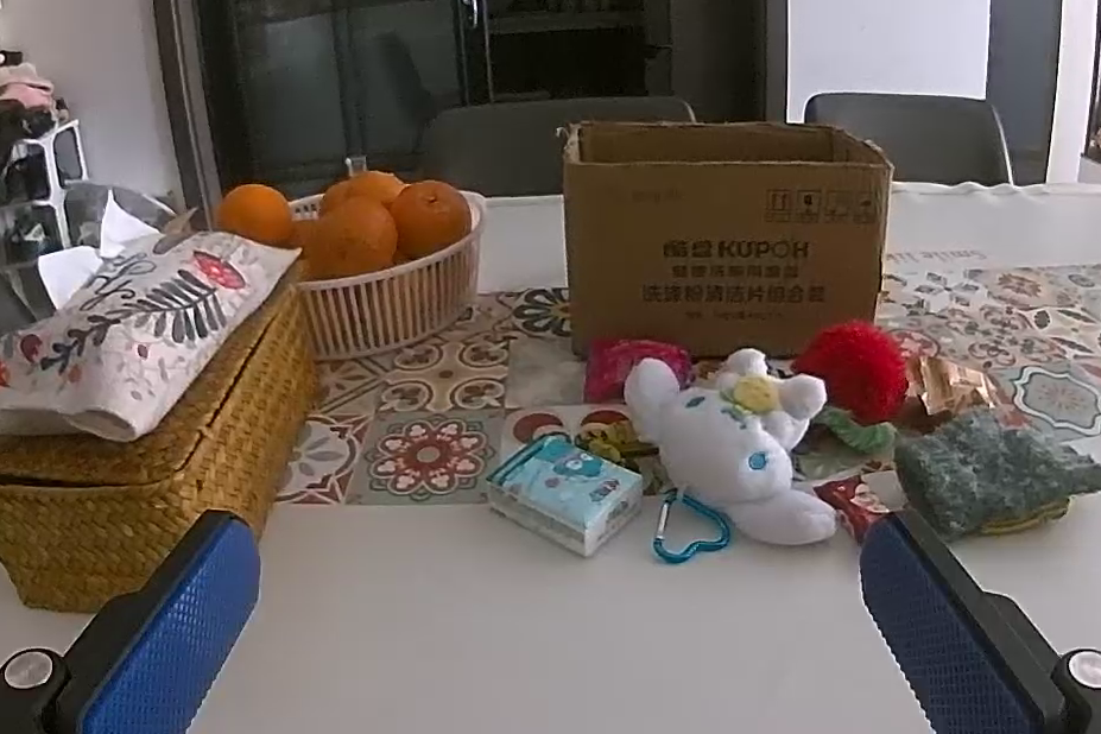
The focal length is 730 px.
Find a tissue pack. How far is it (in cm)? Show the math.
Position in the image: (565, 494)
Edge pixels: (503, 457), (625, 525)
Apparent size = √((625 - 503)² + (525 - 457)²) = 140 px
Physical size ≈ 7.8 cm
Distance = focal length · physical size / apparent size = 730 · 7.8 / 140 = 40.7 cm
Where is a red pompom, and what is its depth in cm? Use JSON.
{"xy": [854, 369], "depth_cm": 42.0}
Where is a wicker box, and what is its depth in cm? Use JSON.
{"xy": [141, 476], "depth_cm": 29.3}
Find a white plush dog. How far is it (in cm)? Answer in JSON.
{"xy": [747, 453], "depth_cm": 37.0}
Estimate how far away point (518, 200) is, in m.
0.933
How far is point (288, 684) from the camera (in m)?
0.295
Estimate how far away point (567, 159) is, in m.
0.506
